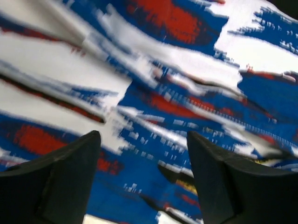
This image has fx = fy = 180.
Input: how much do we shift the wrist sideways to center the fingers on the fabric located at (153, 84)
I need it in millimeters.
Output: right: 10 millimetres
Input: Range to the fabric located at (153, 84)? I need it in millimeters.
Output: roughly 192 millimetres
